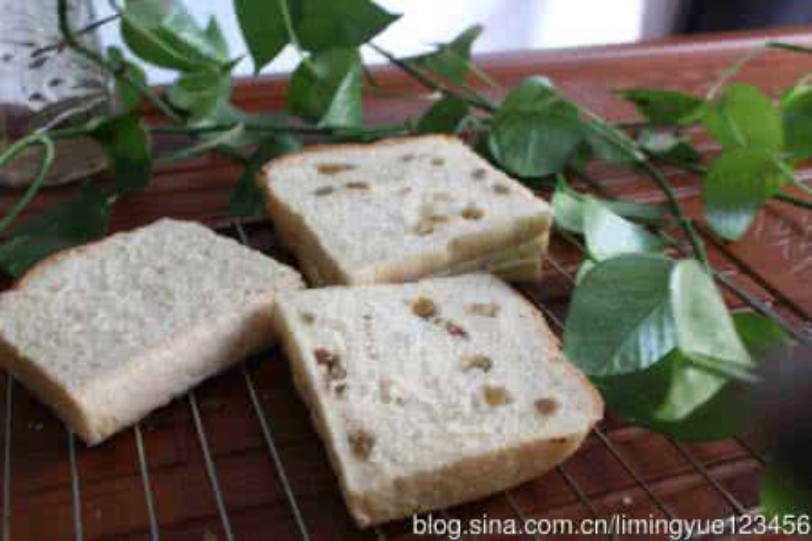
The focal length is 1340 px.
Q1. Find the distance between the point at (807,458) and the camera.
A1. Approximately 35.9 centimetres.

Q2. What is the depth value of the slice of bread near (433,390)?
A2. Approximately 47.3 centimetres.

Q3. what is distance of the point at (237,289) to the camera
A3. Approximately 51.6 centimetres.

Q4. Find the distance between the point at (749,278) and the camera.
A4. Approximately 56.6 centimetres.

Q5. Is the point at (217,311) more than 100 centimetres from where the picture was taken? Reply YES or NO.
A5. NO.

